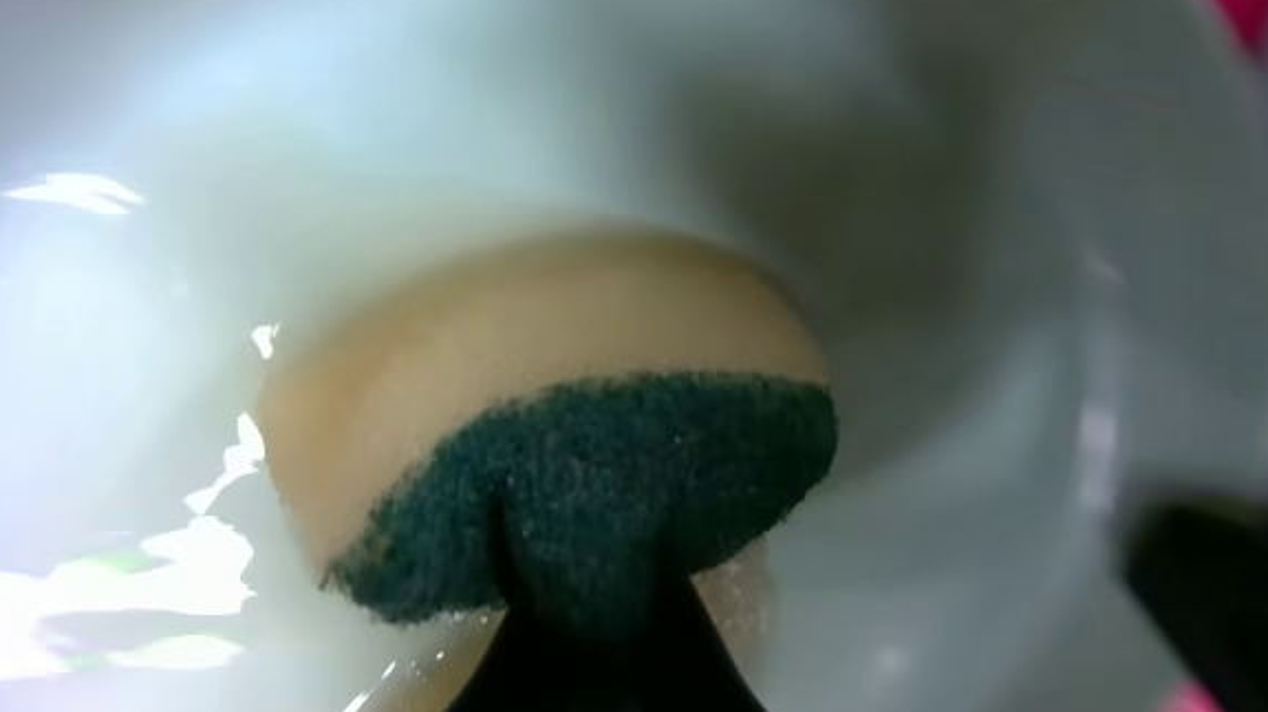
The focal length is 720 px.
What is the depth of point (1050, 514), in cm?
11.2
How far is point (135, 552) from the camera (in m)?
0.084
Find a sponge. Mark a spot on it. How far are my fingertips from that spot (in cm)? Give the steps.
Where the fingertips would meet: pixel (604, 583), depth ≈ 9.5 cm
Sponge: pixel (554, 428), depth ≈ 8.2 cm
Forward = object depth − fingertip depth = 8.2 − 9.5 = -1.3 cm
Right of the fingertips ≈ -0.6 cm
Down from the fingertips ≈ -2.2 cm
Straight-line distance = √(forward² + right² + down²) = √((-1.3)² + (-0.6)² + (-2.2)²) = 2.6 cm
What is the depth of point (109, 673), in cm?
8.7
